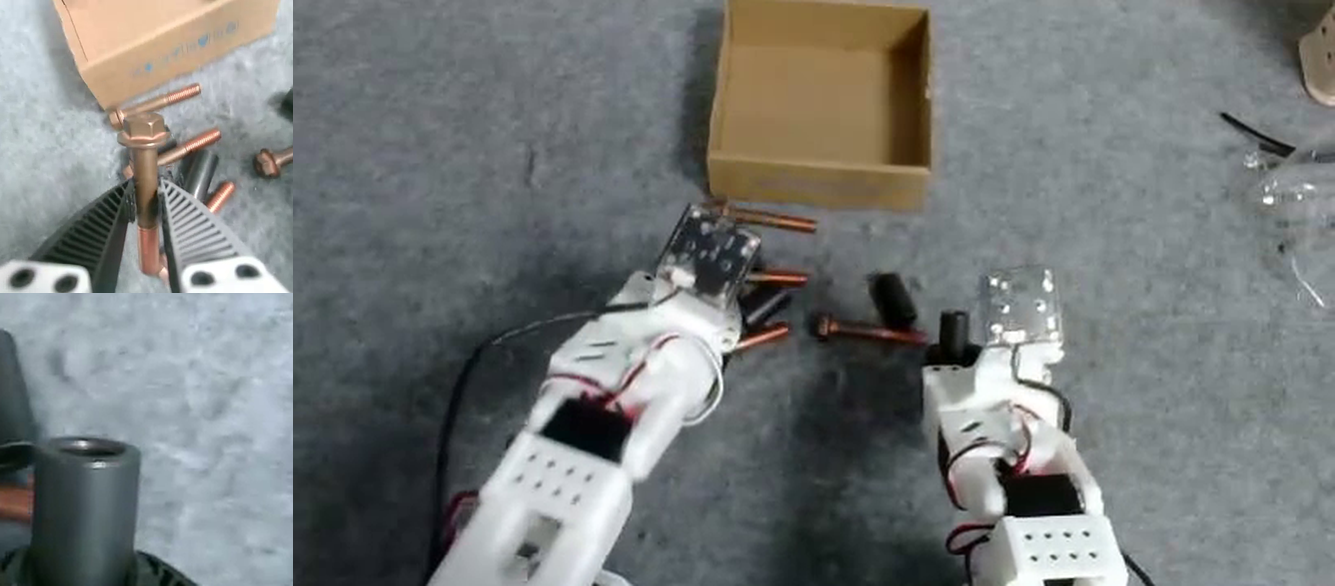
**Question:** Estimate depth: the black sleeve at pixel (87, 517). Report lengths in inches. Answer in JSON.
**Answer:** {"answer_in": 4.4}

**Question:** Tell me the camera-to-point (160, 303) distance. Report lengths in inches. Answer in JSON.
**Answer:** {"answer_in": 7.4}

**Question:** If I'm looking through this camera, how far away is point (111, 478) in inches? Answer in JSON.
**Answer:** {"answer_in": 4.4}

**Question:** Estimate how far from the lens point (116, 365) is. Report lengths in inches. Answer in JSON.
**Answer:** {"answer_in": 7.0}

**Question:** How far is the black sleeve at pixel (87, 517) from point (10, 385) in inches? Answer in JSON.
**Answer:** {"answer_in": 2.4}

